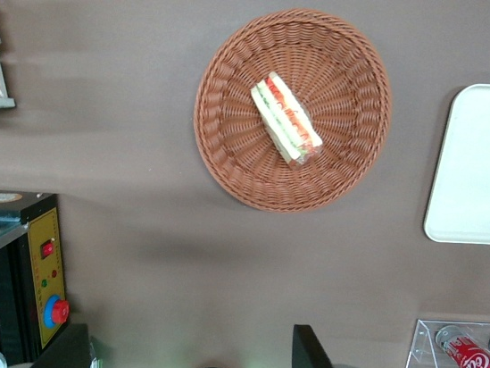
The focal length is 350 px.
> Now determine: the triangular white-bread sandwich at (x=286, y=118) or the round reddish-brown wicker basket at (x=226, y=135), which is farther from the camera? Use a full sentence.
Between the round reddish-brown wicker basket at (x=226, y=135) and the triangular white-bread sandwich at (x=286, y=118), the one that lies farther from the camera is the round reddish-brown wicker basket.
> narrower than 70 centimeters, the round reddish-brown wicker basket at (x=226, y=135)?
yep
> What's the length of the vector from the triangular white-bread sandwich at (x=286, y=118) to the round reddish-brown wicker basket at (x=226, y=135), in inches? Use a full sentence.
The triangular white-bread sandwich at (x=286, y=118) and the round reddish-brown wicker basket at (x=226, y=135) sit about 4.7 inches from each other.
